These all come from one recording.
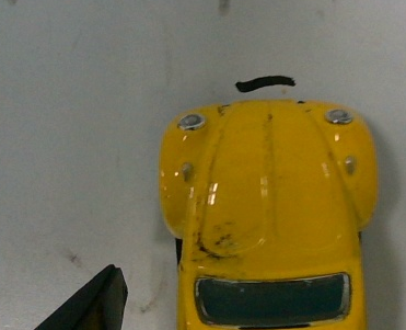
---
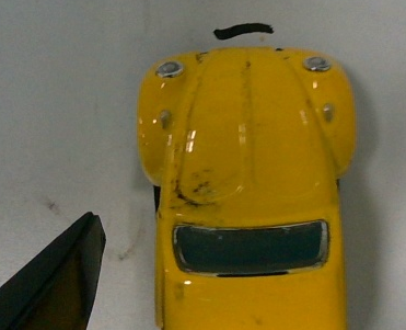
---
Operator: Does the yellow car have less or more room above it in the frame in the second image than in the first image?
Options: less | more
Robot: less
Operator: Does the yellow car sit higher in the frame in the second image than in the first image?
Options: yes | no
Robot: yes
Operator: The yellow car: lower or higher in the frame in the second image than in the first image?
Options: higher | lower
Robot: higher
